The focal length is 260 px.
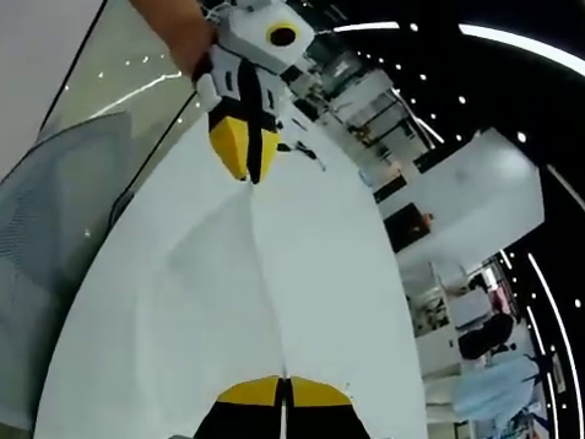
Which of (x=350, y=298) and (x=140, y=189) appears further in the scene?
(x=350, y=298)

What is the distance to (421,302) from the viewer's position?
2.876 m

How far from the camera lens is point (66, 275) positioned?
25.0 cm

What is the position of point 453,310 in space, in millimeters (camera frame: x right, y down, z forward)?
(1647, 866, 2142)

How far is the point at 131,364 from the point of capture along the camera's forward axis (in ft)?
0.829

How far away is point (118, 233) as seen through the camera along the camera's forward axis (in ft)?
1.141

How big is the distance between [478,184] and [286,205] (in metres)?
2.938

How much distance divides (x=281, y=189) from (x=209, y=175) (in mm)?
279

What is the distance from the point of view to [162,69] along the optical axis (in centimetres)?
274.8

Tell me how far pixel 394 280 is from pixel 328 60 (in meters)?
5.878

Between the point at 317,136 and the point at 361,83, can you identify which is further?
the point at 361,83

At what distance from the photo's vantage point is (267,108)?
0.709 ft

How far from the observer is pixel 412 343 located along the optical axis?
3.176 feet

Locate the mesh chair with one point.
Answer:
(11, 293)

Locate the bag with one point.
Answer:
[212,293]

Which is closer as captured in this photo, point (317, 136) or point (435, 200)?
point (317, 136)

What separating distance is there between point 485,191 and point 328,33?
492.2cm

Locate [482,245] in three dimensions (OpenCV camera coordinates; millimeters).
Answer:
(2500, 254, 2726)

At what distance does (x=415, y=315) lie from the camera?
280.3cm
